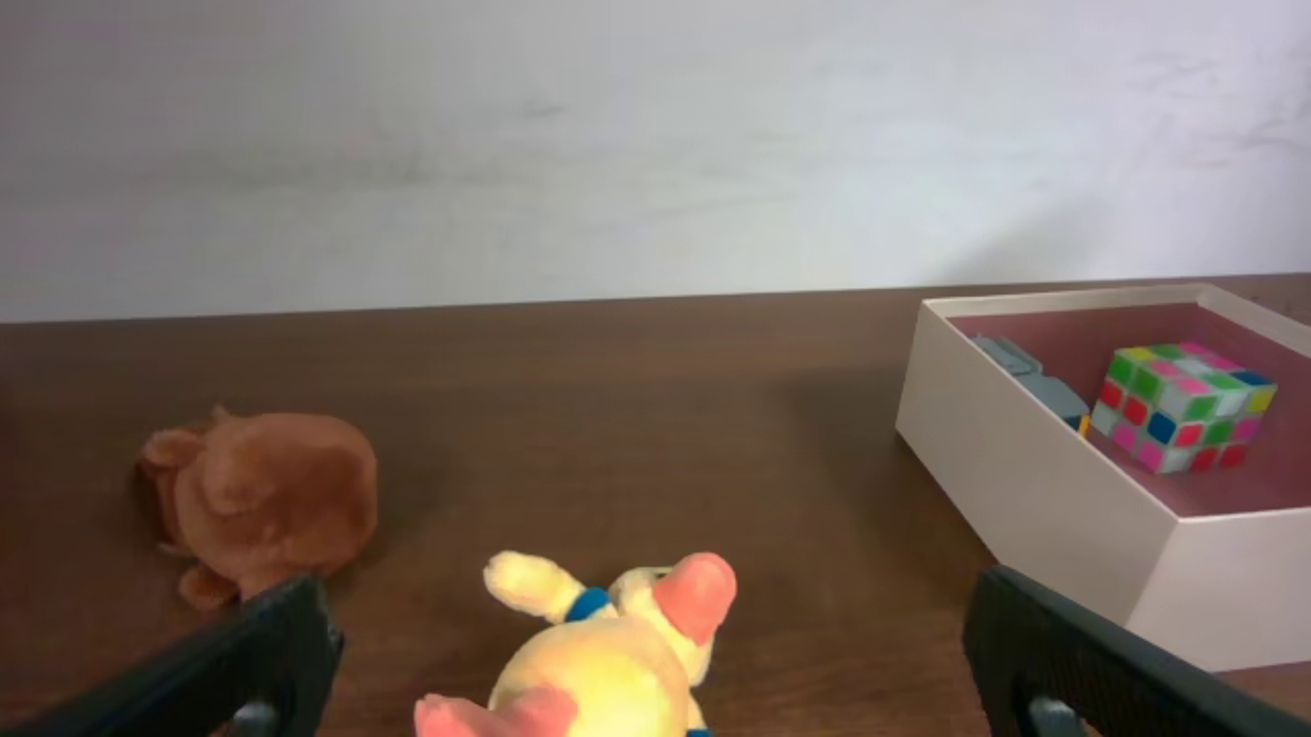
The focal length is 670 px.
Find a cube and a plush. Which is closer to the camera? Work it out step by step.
Cube: at (1180, 408), depth ≈ 36.5 cm
Plush: at (267, 478), depth ≈ 29.0 cm
Depths: 29.0 < 36.5
Closer to the camera: plush
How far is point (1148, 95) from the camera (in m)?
0.571
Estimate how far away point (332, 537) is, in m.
0.306
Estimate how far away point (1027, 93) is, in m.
0.559
